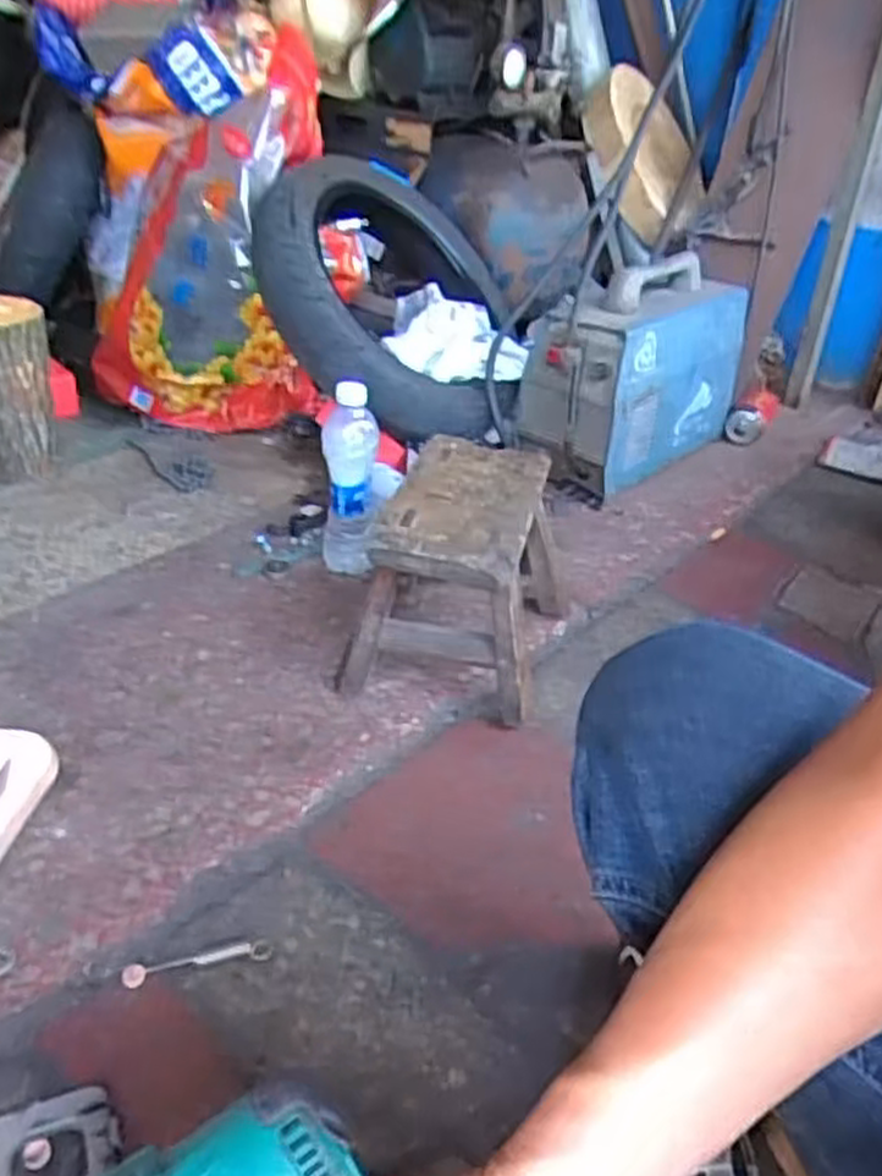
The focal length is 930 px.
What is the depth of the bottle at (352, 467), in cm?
107.6
